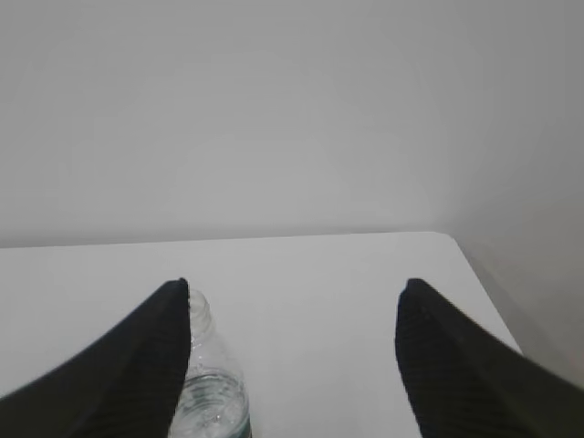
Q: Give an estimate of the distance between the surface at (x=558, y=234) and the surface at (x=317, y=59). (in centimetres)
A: Estimated: 40.3 cm.
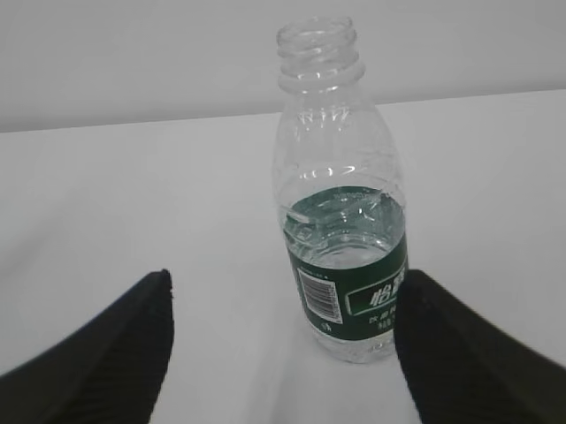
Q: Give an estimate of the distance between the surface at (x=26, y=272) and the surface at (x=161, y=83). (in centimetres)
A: Estimated: 29.5 cm.
